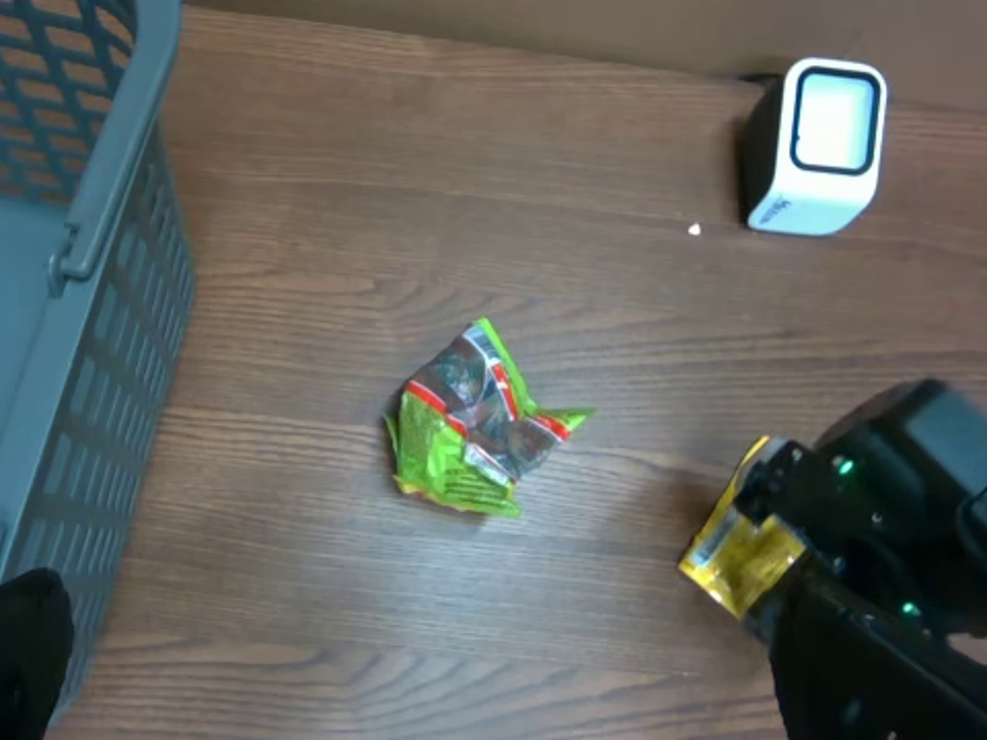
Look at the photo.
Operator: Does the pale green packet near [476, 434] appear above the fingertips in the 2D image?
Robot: yes
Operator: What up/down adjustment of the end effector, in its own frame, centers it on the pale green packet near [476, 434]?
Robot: 18.1 cm down
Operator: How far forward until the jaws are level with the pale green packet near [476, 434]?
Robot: about 34.3 cm
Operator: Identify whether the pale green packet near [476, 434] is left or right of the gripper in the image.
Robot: right
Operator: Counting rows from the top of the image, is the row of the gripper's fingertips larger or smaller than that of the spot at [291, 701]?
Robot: smaller
